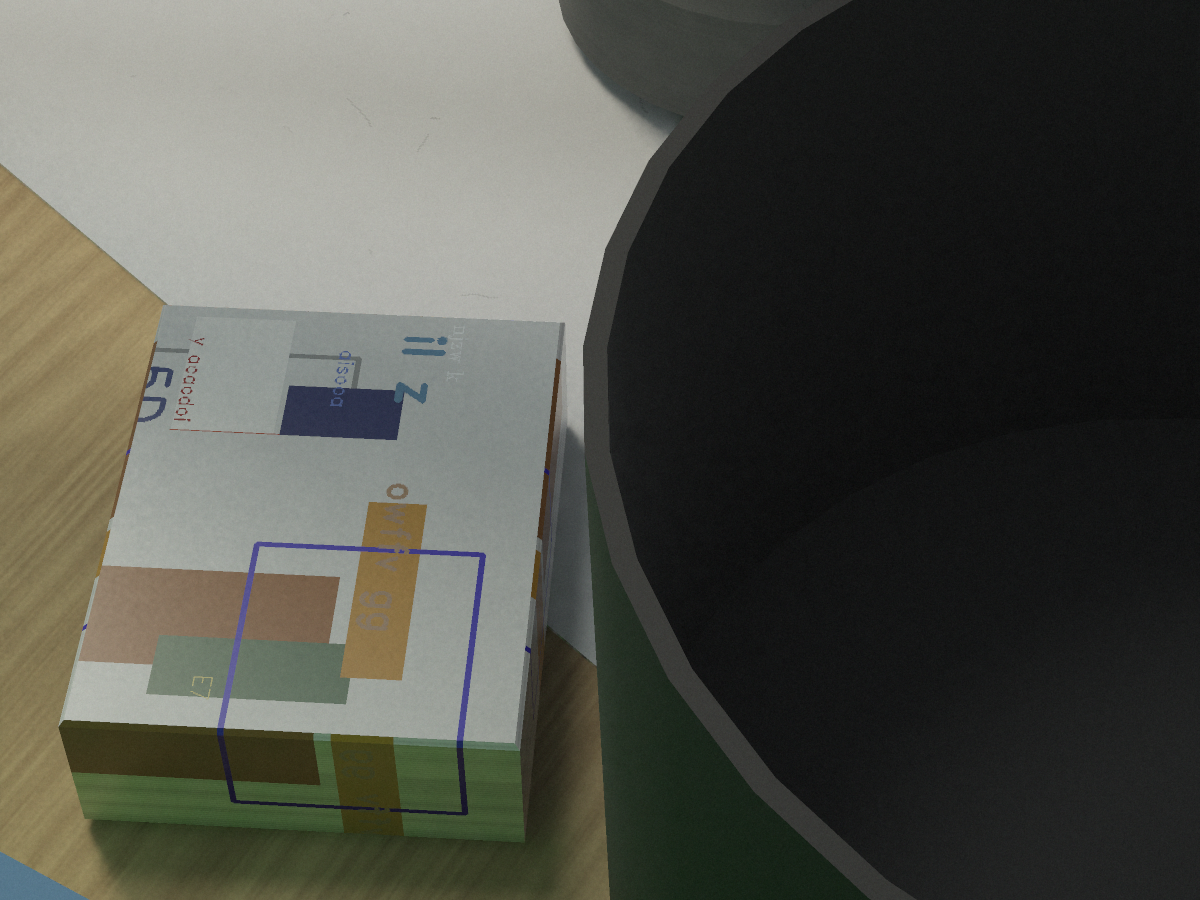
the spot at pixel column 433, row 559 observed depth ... 0.411 meters
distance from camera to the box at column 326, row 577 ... 0.409 meters
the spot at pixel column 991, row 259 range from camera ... 0.423 meters
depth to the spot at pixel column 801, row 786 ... 0.410 meters
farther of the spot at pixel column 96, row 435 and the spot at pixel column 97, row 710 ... The spot at pixel column 96, row 435
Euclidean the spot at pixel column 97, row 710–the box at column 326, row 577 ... 0.042 meters
